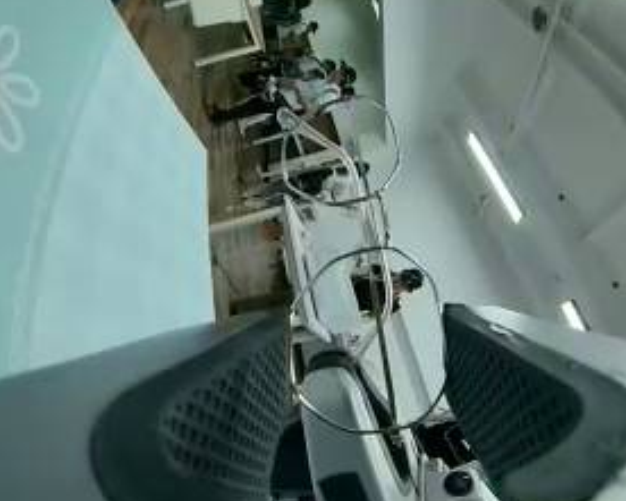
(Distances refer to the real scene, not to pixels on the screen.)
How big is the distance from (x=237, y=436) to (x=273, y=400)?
0.017 m

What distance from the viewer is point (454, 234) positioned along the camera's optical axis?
408.6cm

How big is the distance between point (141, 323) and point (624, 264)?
12.054ft

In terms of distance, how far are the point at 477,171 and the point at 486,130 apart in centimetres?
55.8

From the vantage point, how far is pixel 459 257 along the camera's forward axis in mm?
4002

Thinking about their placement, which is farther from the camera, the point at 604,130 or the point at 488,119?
the point at 488,119

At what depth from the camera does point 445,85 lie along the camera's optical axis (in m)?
3.990

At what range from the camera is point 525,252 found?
385.4cm

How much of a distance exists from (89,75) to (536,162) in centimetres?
409.4

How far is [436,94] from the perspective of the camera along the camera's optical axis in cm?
413.7

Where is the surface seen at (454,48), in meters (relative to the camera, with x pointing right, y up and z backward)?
(1.732, 2.411, -3.447)

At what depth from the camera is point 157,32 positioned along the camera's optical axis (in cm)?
203.7

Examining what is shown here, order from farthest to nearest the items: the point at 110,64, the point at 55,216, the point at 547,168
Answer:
1. the point at 547,168
2. the point at 110,64
3. the point at 55,216

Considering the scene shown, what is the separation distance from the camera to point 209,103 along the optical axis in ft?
9.557

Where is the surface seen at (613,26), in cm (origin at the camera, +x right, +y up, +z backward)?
(236.9, 160.8, -167.3)

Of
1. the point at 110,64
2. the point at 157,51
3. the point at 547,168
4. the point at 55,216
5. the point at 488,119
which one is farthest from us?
the point at 488,119

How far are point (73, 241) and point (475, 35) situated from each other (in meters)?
4.462

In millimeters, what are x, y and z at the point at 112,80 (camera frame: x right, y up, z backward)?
(-326, 245, -463)

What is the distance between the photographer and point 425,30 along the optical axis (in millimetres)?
3200

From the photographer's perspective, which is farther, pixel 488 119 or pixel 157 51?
pixel 488 119

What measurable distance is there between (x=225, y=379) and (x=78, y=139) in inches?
17.40

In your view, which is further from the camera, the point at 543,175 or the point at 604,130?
the point at 543,175

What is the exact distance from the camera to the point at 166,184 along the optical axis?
607 mm
